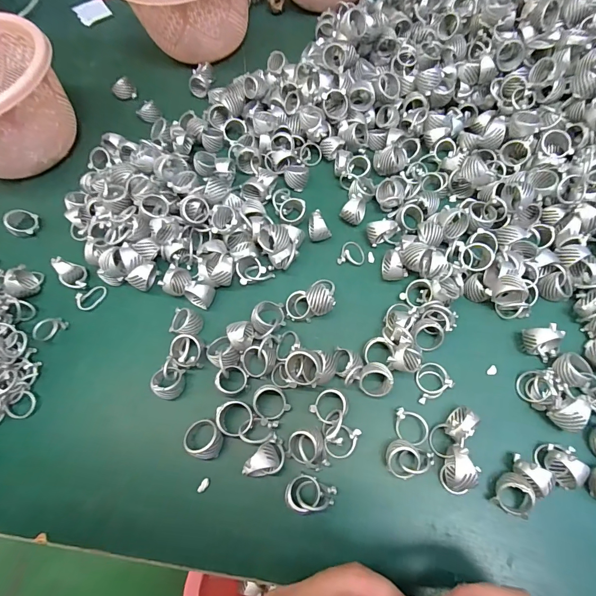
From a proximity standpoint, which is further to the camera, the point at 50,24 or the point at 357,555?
the point at 50,24

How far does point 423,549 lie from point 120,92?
520 millimetres

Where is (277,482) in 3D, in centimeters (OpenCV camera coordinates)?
(-1.3, 12.5, 24.7)

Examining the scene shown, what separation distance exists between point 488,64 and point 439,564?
15.76 inches

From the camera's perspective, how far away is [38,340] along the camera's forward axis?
30.6 centimetres

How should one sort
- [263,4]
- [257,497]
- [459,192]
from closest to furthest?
[257,497], [459,192], [263,4]

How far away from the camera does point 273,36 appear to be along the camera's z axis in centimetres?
46.2

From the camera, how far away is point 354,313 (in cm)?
29.2

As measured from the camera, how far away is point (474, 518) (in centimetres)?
22.3

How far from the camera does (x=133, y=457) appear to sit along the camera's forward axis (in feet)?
0.887

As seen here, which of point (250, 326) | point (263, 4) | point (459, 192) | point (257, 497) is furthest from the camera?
point (263, 4)

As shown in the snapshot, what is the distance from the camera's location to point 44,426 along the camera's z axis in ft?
0.941

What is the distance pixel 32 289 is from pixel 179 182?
15.5 cm

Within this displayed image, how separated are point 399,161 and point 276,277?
6.38 inches

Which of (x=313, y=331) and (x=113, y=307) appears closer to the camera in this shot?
(x=313, y=331)

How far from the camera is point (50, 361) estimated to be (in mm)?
309

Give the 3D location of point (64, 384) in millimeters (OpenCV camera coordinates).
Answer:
(-181, 68, 300)

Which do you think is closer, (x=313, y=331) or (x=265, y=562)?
(x=265, y=562)

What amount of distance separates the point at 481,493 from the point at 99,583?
45.99 inches

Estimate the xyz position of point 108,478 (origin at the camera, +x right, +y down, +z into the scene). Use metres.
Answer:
(-0.131, 0.126, 0.265)

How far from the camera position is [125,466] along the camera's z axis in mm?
268

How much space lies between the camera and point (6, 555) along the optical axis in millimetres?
926

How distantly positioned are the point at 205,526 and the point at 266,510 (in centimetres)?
4.0
